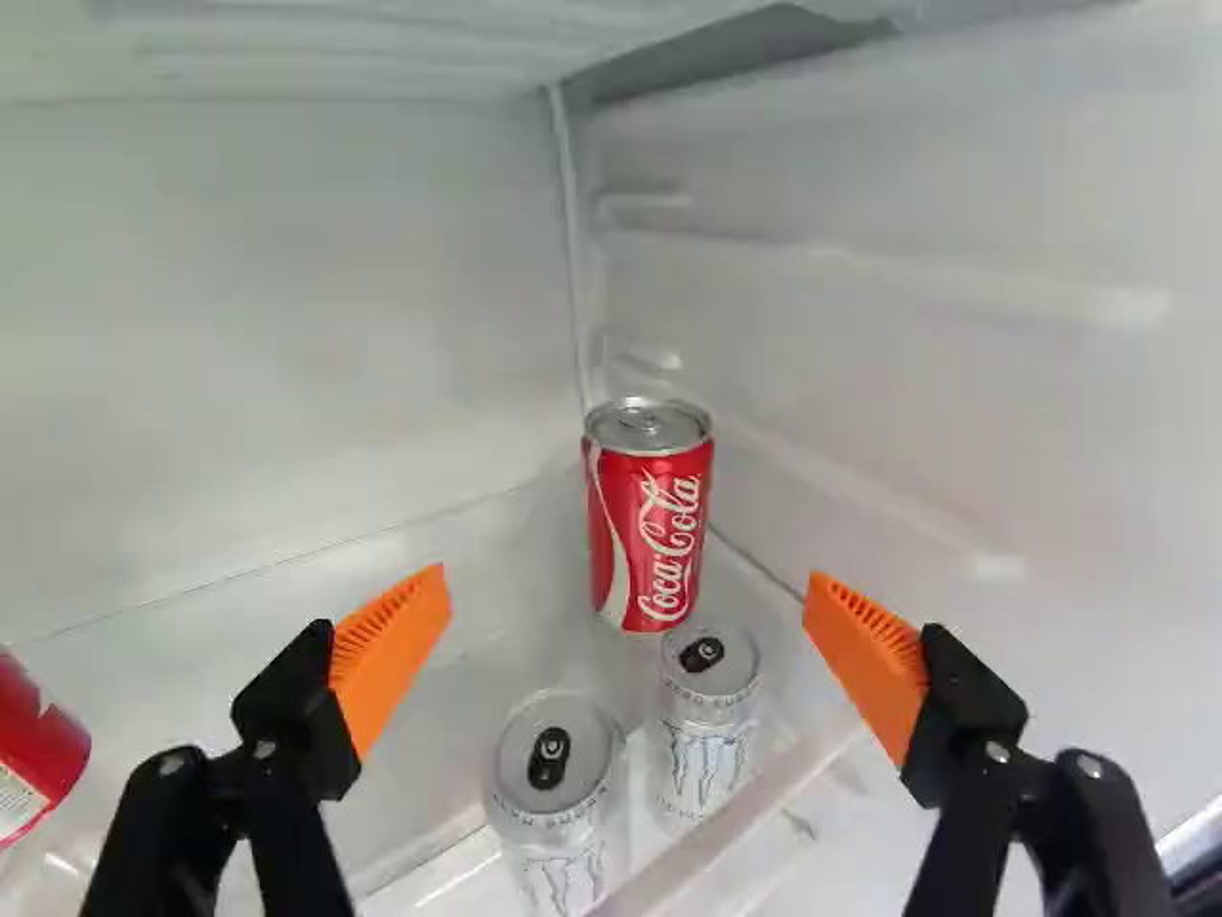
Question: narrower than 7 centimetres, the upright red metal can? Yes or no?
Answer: Yes

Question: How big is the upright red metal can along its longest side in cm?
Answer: 11.1

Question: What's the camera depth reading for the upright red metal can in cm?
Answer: 18.8

